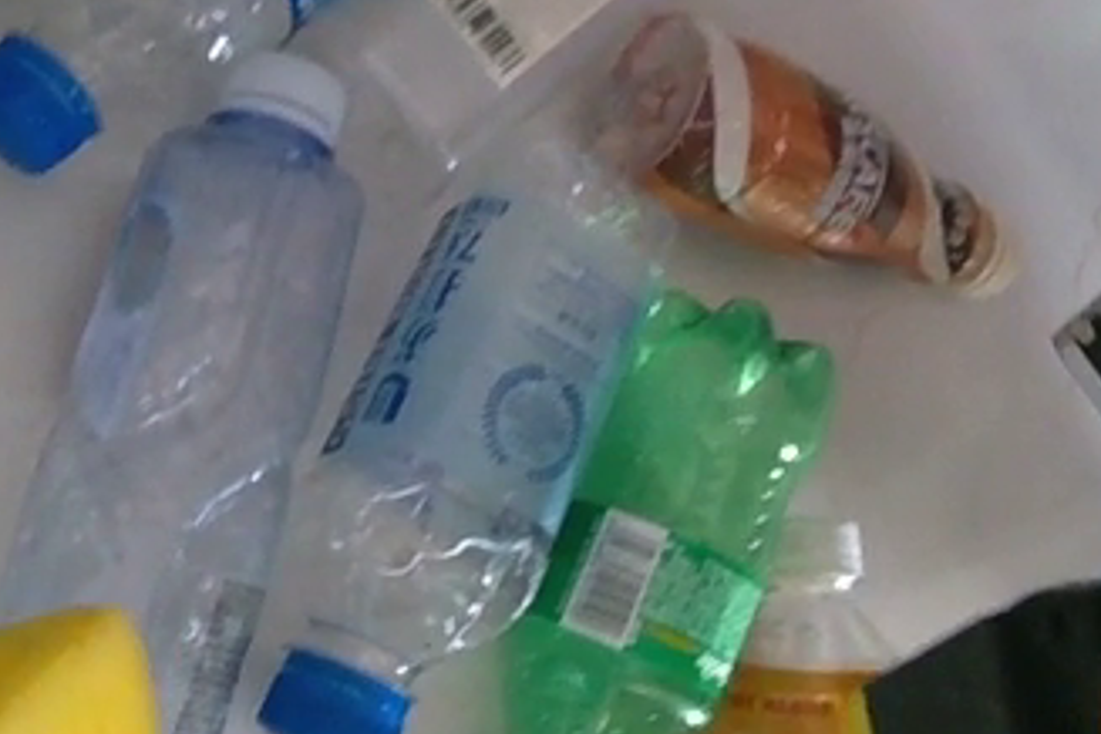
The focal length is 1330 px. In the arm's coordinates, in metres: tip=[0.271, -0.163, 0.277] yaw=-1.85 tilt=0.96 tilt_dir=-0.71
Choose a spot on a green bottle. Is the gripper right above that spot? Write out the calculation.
Green bottle: pixel (658, 526)
Where the gripper would land: (43, 715)
Offset right in the image ~ 0.129 m
Offset up in the image ~ 0.044 m
Image right, in the arm's axes = (cos(yaw), sin(yaw)) = (cos(-1.85), sin(-1.85)) = (-0.276, -0.961)
Image up, in the arm's axes = (-sin(yaw), cos(yaw)) = (0.961, -0.276)
Move = offset right * image right + offset up * image up = 0.129 * (-0.276, -0.961) + 0.044 * (0.961, -0.276) = (0.007, -0.136) m
Goal = tip + move = (0.271, -0.163) + (0.007, -0.136) = (0.278, -0.299) m
Length of the move = sqrt(0.007**2 + (-0.136)**2) = 0.136 m
Lined up (within 0.02 m)? 0.136 >= 0.02, so no
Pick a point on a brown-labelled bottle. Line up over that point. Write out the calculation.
Brown-labelled bottle: pixel (809, 163)
Where the gripper would land: (43, 715)
Offset right in the image ~ 0.180 m
Offset up in the image ~ 0.152 m
Image right, in the arm's axes = (cos(yaw), sin(yaw)) = (cos(-1.85), sin(-1.85)) = (-0.276, -0.961)
Image up, in the arm's axes = (-sin(yaw), cos(yaw)) = (0.961, -0.276)
Move = offset right * image right + offset up * image up = 0.180 * (-0.276, -0.961) + 0.152 * (0.961, -0.276) = (0.096, -0.215) m
Goal = tip + move = (0.271, -0.163) + (0.096, -0.215) = (0.367, -0.378) m
Length of the move = sqrt(0.096**2 + (-0.215)**2) = 0.235 m
Lined up to begin with (within 0.02 m)? 0.235 >= 0.02, so no
